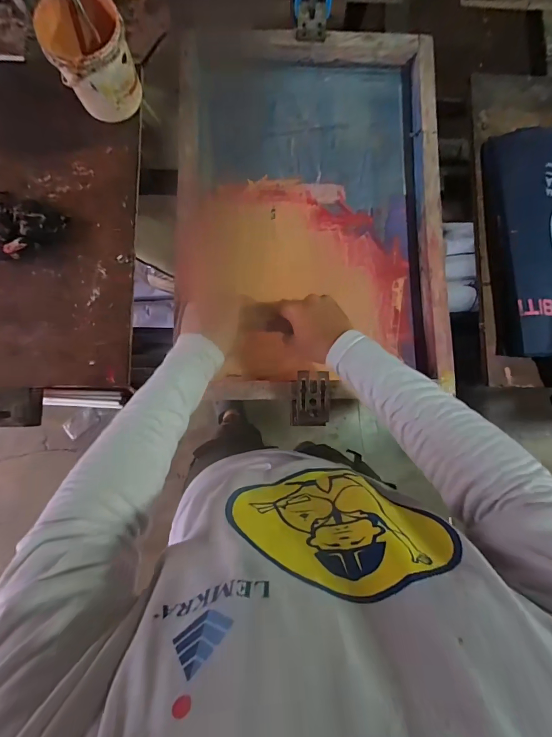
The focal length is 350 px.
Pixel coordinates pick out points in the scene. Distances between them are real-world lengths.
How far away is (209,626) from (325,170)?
69.0 centimetres

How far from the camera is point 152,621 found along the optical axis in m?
0.22

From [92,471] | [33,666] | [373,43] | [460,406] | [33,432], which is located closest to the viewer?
[33,666]

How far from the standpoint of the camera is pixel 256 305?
1.673 ft

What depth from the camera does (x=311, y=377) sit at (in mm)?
566

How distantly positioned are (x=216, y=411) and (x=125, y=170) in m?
1.00

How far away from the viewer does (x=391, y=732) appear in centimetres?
15.1

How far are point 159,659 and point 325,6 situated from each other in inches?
38.21

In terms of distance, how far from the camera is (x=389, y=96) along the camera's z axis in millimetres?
674

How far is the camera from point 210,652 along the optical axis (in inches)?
7.27

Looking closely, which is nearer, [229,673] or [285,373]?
[229,673]

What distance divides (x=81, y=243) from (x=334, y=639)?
0.68 metres

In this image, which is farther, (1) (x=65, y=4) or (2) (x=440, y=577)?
(1) (x=65, y=4)

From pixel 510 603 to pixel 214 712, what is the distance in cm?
18.1

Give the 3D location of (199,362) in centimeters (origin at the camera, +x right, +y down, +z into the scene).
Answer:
(-9.6, -0.7, 44.0)

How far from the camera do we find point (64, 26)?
0.57 meters

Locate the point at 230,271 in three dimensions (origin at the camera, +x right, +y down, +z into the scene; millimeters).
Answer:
(-80, -169, 616)

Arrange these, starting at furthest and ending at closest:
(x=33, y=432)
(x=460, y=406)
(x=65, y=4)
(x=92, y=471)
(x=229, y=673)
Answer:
(x=33, y=432) > (x=65, y=4) > (x=460, y=406) > (x=92, y=471) > (x=229, y=673)

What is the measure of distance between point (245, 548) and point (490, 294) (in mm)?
607

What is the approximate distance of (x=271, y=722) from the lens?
0.506ft

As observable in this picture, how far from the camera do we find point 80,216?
2.044ft

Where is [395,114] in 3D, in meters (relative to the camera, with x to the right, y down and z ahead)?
(0.227, -0.482, 0.672)

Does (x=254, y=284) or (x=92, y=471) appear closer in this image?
(x=92, y=471)
